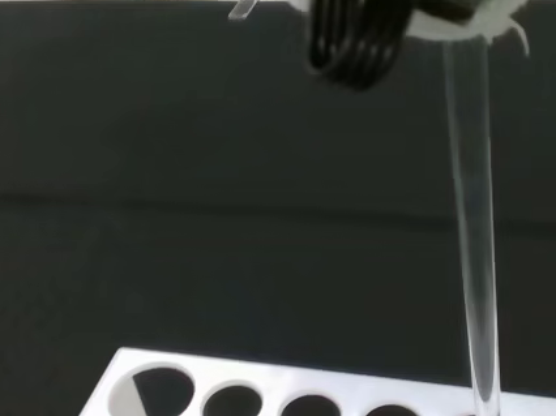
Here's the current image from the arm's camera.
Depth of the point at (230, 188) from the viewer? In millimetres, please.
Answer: 551
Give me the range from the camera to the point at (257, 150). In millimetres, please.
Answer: 586
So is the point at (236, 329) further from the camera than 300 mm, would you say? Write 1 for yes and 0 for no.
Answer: 1
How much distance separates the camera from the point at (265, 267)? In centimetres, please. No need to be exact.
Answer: 48
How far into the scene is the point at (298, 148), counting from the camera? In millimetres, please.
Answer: 581
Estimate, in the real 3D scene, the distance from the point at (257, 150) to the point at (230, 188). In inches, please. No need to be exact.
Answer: 2
